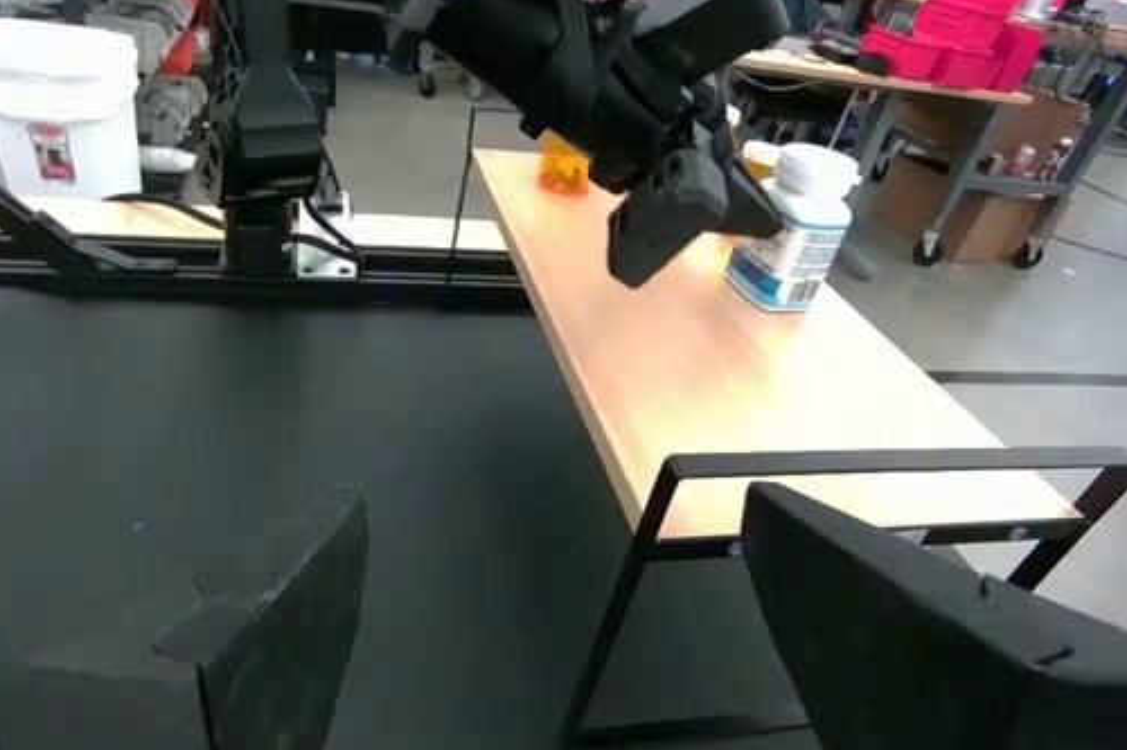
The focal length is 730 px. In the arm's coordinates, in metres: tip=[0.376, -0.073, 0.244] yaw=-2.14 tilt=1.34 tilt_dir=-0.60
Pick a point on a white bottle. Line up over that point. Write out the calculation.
White bottle: at (778, 266)
Going straight down, the gripper lands: below the picture
Error right in the picture ≈ 0.160 m
Error up in the picture ≈ 0.288 m
Picture right, in the arm's axes = (cos(yaw), sin(yaw)) = (cos(-2.14), sin(-2.14)) = (-0.539, -0.842)
Picture up, in the arm's axes = (-sin(yaw), cos(yaw)) = (0.842, -0.539)
Move = error right · picture right + error up · picture up = 0.160 · (-0.539, -0.842) + 0.288 · (0.842, -0.539) = (0.156, -0.290) m
New position = tip + move = (0.376, -0.073) + (0.156, -0.290) = (0.532, -0.363) m
Length of the move = √(0.156² + (-0.290)²) = 0.329 m
Lined up before moving (within 0.02 m)? 0.329 ≥ 0.02, so no
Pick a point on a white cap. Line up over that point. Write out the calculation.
White cap: at (819, 170)
Going straight down, the gripper lands: below the picture
Error right in the picture ≈ 0.168 m
Error up in the picture ≈ 0.299 m
Picture right, in the arm's axes = (cos(yaw), sin(yaw)) = (cos(-2.14), sin(-2.14)) = (-0.539, -0.842)
Picture up, in the arm's axes = (-sin(yaw), cos(yaw)) = (0.842, -0.539)
Move = error right · picture right + error up · picture up = 0.168 · (-0.539, -0.842) + 0.299 · (0.842, -0.539) = (0.161, -0.303) m
New position = tip + move = (0.376, -0.073) + (0.161, -0.303) = (0.537, -0.376) m
Length of the move = √(0.161² + (-0.303)²) = 0.343 m
Lined up before moving (within 0.02 m)? 0.343 ≥ 0.02, so no
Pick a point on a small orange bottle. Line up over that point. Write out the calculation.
Small orange bottle: at (562, 179)
Going straight down, the gripper lands: below the picture
Error right in the picture ≈ 0.054 m
Error up in the picture ≈ 0.426 m
Picture right, in the arm's axes = (cos(yaw), sin(yaw)) = (cos(-2.14), sin(-2.14)) = (-0.539, -0.842)
Picture up, in the arm's axes = (-sin(yaw), cos(yaw)) = (0.842, -0.539)
Move = error right · picture right + error up · picture up = 0.054 · (-0.539, -0.842) + 0.426 · (0.842, -0.539) = (0.330, -0.275) m
New position = tip + move = (0.376, -0.073) + (0.330, -0.275) = (0.706, -0.348) m
Length of the move = √(0.330² + (-0.275)²) = 0.430 m
Lined up before moving (within 0.02 m)? 0.430 ≥ 0.02, so no
